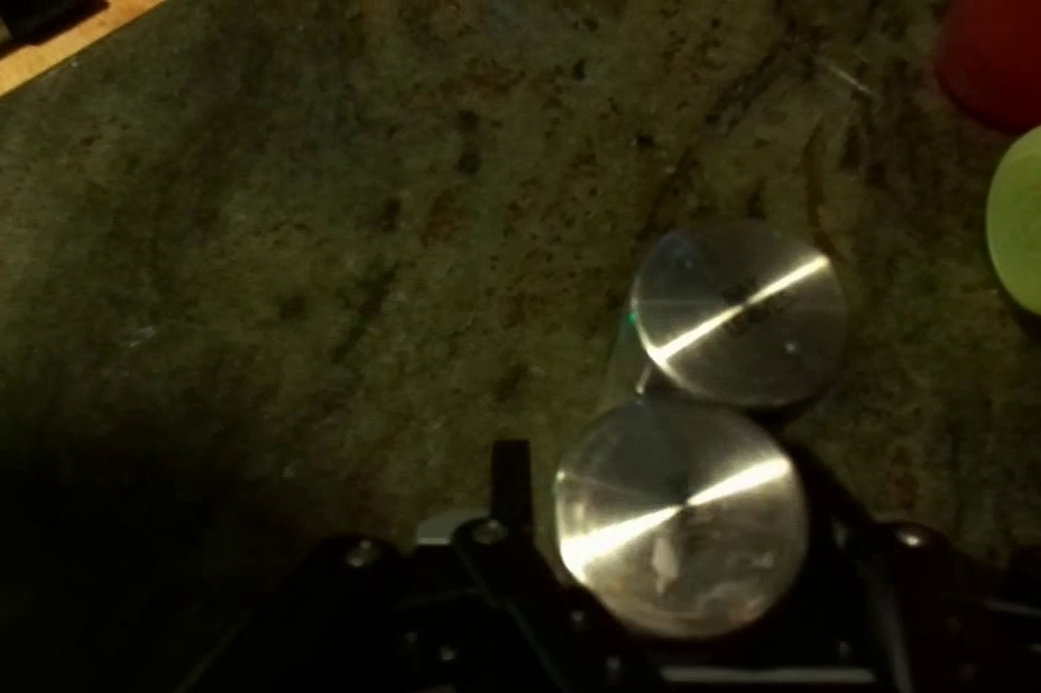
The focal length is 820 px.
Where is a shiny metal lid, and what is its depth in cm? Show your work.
Location: (682, 511)
Edges: (589, 430), (774, 601)
Size in the image = √((774 − 589)² + (601 − 430)²) = 252 px
True size ≈ 4.2 cm
Depth = focal length × true size ÷ size in the image = 820 × 4.2 ÷ 252 = 13.7 cm
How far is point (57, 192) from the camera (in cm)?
27.5
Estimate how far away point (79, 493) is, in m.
0.23
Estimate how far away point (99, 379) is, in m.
0.25
